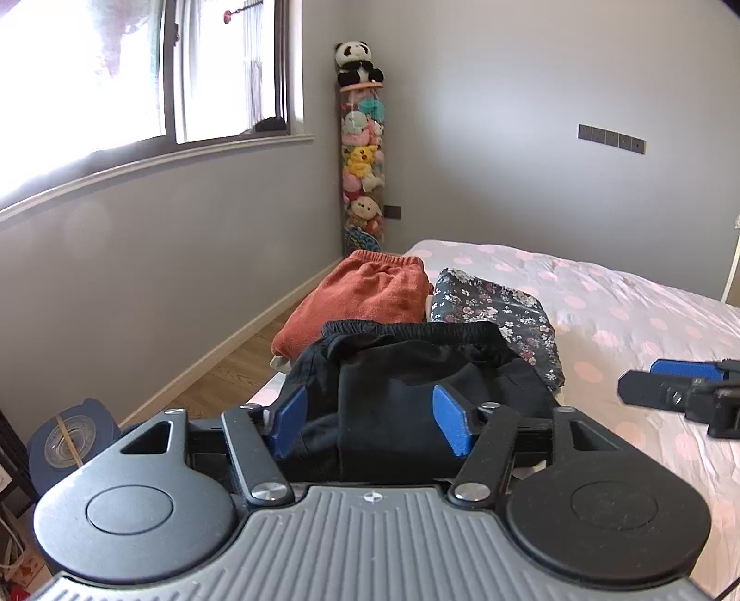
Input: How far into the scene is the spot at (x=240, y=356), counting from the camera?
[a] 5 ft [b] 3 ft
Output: [a] 5 ft
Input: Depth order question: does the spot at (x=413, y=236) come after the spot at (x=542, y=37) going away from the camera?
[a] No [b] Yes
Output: [b] Yes
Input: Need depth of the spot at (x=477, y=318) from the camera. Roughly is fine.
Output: 2 ft
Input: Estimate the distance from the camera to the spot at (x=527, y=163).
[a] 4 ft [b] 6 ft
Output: [b] 6 ft
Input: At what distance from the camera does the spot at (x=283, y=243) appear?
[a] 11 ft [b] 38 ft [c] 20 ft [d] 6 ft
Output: [d] 6 ft
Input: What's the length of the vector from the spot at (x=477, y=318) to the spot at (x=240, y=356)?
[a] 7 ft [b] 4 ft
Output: [b] 4 ft
